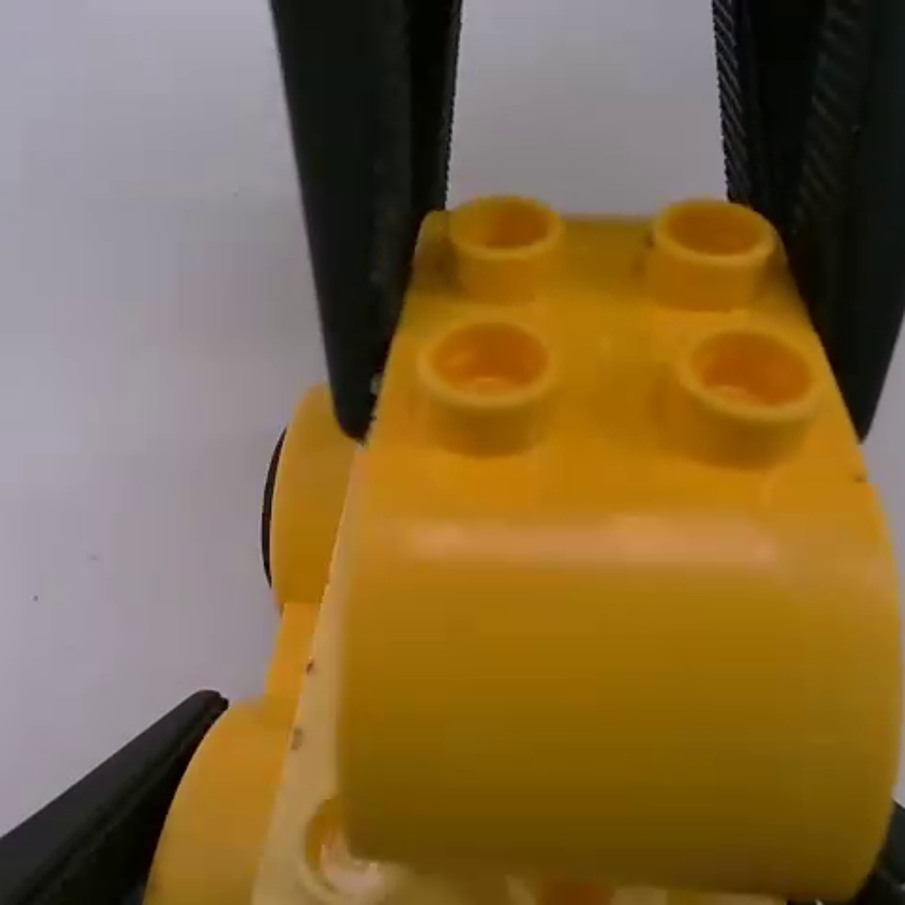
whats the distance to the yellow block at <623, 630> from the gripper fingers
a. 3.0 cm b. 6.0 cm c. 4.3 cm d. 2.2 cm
b. 6.0 cm
